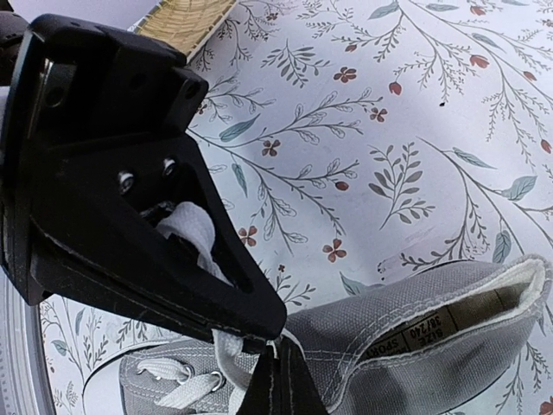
> A hand reaching in from which edge of the photo is less likely to knock the grey shoe seen at (413, 346), left or right?
Options: left | right
left
> If this photo were cropped to just its right half, would most of the woven basket seen at (183, 23) survive the crop?
Options: yes | no
no
